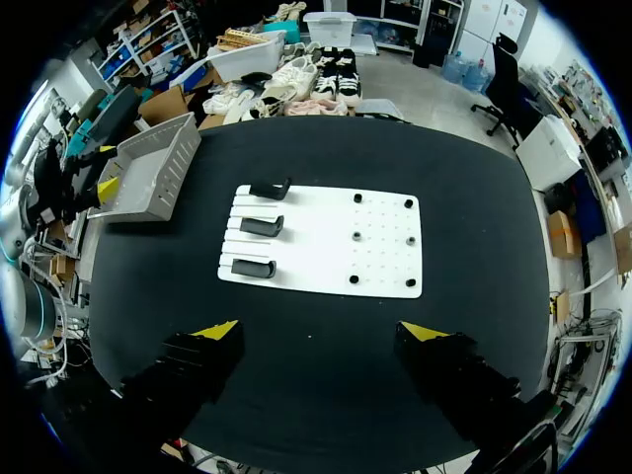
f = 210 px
The breadth of the board seen at (385, 252) is about 158 mm.
Between the board seen at (385, 252) and the box seen at (149, 168), the one closer to the camera is the board.
